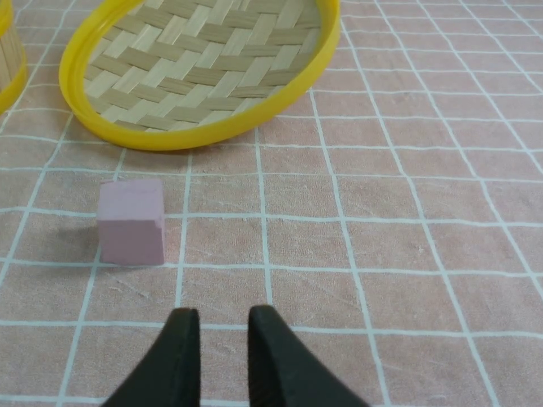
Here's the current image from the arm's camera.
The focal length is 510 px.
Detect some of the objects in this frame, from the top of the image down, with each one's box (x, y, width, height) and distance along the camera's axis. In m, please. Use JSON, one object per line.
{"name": "yellow woven basket lid", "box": [60, 0, 279, 150], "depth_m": 0.428}
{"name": "pink cube", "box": [97, 179, 68, 87], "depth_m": 0.264}

